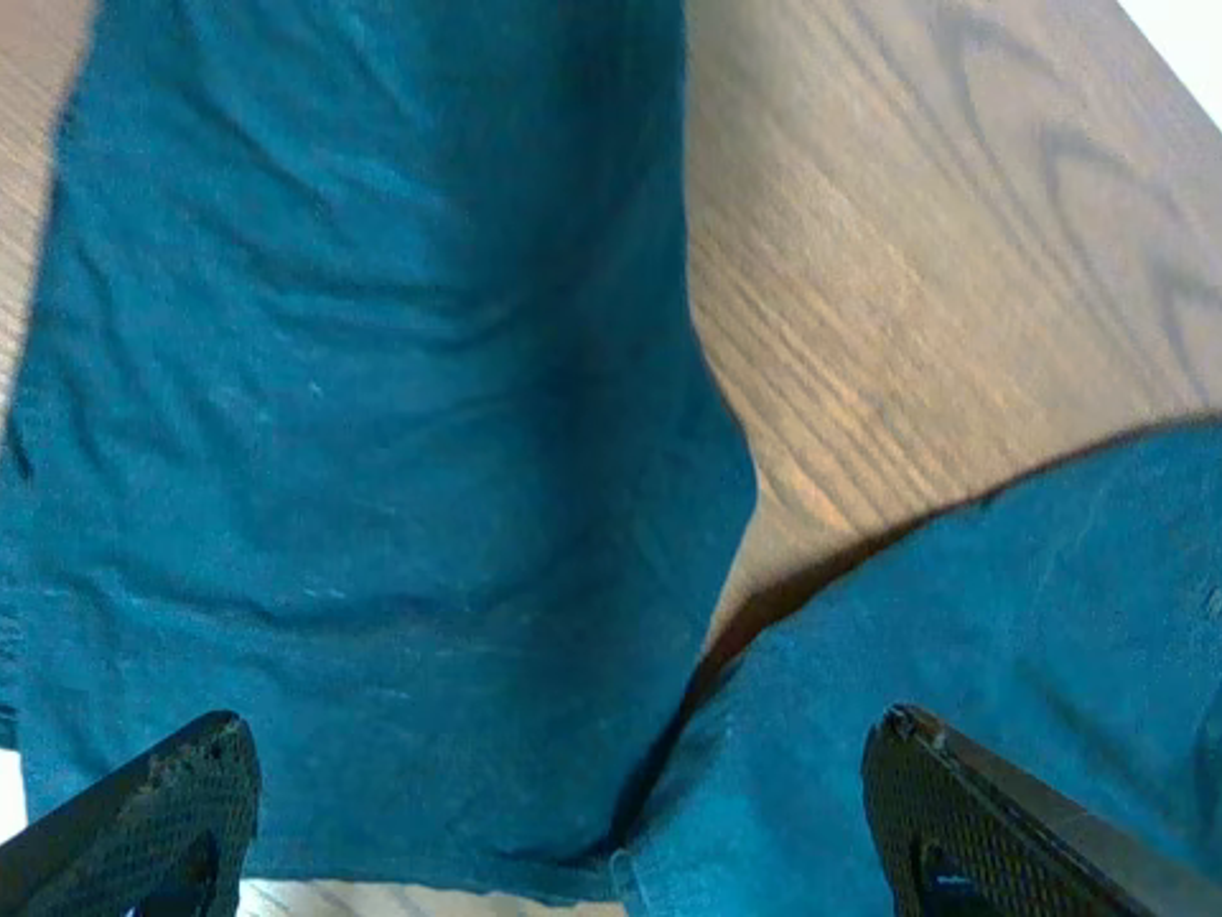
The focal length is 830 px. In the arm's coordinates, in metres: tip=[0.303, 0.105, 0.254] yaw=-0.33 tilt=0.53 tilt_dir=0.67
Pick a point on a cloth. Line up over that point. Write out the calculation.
Cloth: pixel (367, 510)
Where the gripper would land: (368, 530)
Error right in the image ≈ 0.000 m
Error up in the image ≈ 0.009 m
Image right, in the arm's axes = (cos(yaw), sin(yaw)) = (cos(-0.33), sin(-0.33)) = (0.946, -0.324)
Image up, in the arm's axes = (-sin(yaw), cos(yaw)) = (0.324, 0.946)
Move = error right × image right + error up × image up = 0.000 × (0.946, -0.324) + 0.009 × (0.324, 0.946) = (0.003, 0.009) m
Goal = tip + move = (0.303, 0.105) + (0.003, 0.009) = (0.306, 0.114) m
Length of the move = √(0.003² + 0.009²) = 0.009 m
Lined up already (within 0.02 m)? 0.009 < 0.02, so yes
